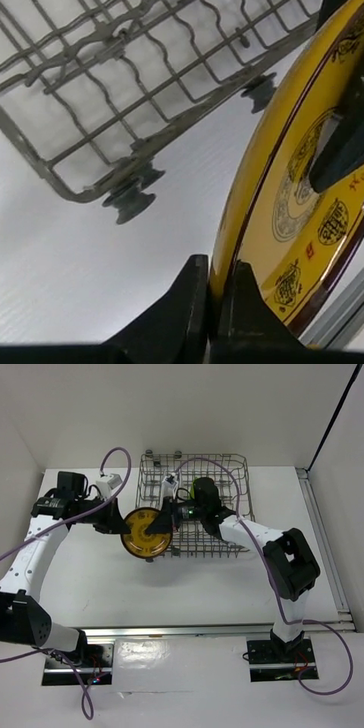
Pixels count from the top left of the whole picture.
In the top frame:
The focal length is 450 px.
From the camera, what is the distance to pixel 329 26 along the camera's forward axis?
12.6 centimetres

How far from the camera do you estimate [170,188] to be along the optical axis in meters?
0.375

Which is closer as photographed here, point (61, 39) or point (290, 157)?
point (290, 157)

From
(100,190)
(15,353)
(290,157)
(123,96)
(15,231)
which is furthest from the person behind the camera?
(123,96)

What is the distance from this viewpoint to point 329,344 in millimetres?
432

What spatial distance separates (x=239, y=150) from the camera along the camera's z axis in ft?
1.303

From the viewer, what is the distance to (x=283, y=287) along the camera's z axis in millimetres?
196

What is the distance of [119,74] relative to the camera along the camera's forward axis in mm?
360

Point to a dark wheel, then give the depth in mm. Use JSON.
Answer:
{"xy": [130, 195], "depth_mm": 272}

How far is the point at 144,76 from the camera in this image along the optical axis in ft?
1.203

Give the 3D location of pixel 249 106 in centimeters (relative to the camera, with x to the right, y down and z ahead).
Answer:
(6.0, -6.6, 40.1)

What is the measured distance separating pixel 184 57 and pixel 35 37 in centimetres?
11.2

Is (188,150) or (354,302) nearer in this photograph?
(188,150)

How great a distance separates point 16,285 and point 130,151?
0.129m

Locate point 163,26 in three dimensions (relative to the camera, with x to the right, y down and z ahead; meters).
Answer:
(-0.014, -0.122, 0.372)

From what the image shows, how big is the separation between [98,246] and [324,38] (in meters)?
0.267

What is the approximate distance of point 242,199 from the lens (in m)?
0.119

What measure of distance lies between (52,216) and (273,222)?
0.217 m

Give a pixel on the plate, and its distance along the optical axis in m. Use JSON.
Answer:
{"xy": [310, 233], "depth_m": 0.202}
